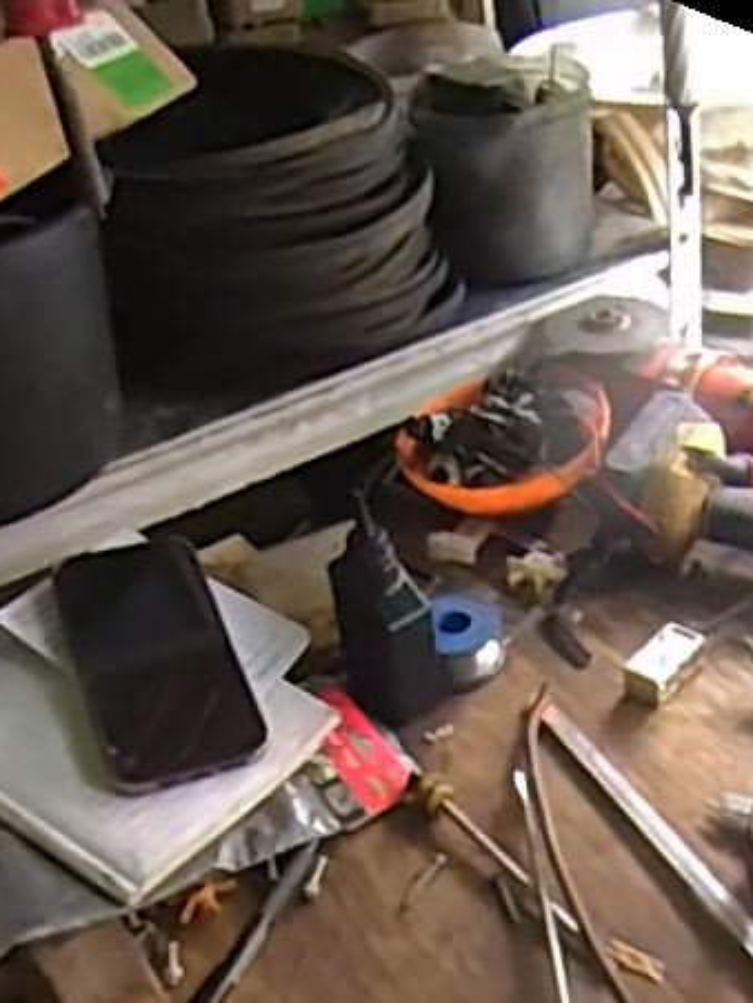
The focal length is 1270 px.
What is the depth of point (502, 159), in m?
0.943
